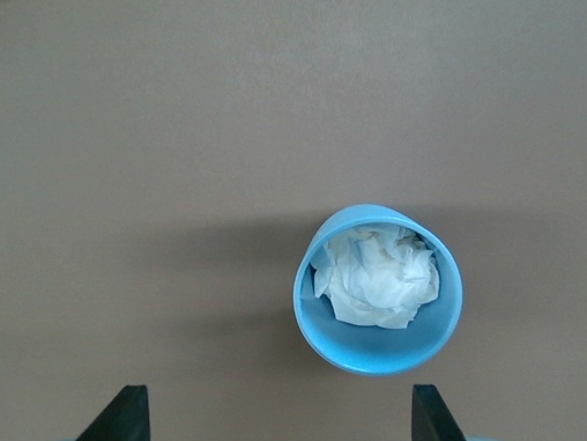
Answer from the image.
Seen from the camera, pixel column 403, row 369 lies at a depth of 212 millimetres.
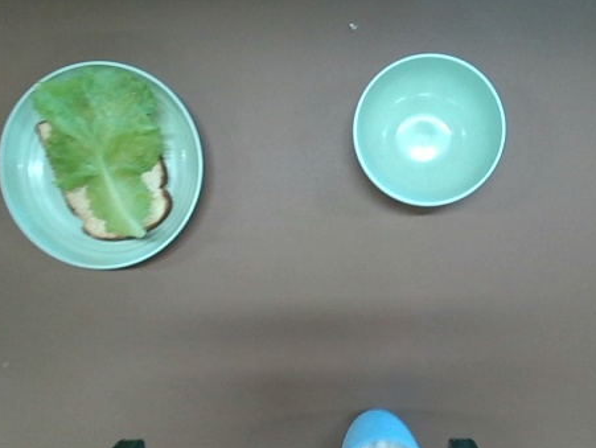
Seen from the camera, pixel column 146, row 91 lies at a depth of 507 millimetres.
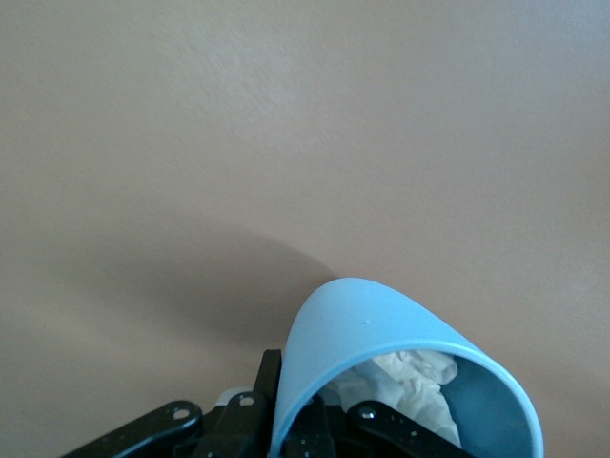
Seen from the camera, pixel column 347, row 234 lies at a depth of 219 millimetres.
